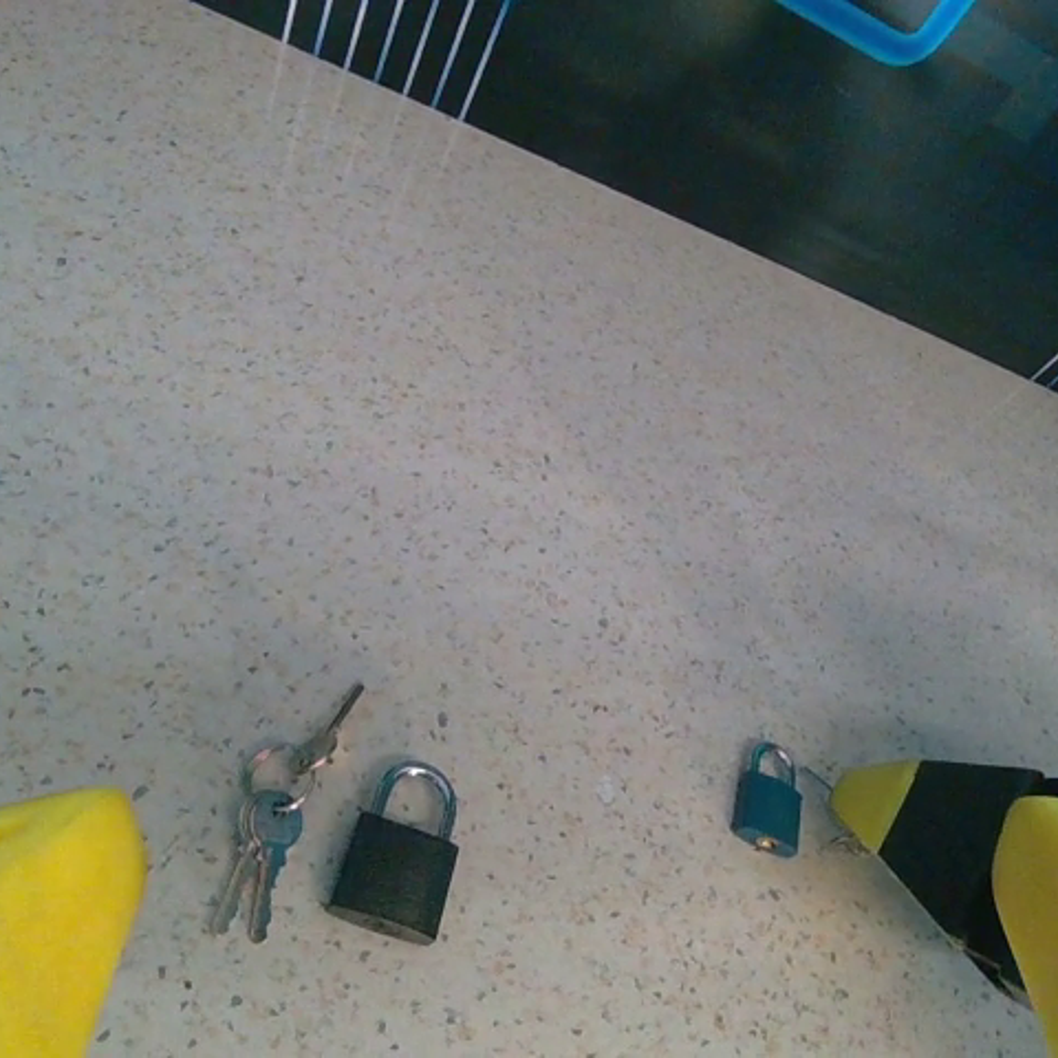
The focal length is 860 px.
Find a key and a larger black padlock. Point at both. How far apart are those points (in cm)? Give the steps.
Key: at (276, 825), depth ≈ 24.5 cm
Larger black padlock: at (400, 869), depth ≈ 24.6 cm
Offset across the image ≈ 3.7 cm
Depth offset = 24.6 - 24.5 = 0.1 cm
Total distance = √(offset across the image² + depth offset²) = √(3.7² + 0.1²) = 3.7 cm
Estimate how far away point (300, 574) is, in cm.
30.1
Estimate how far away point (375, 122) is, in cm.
49.5
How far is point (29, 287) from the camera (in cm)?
32.1
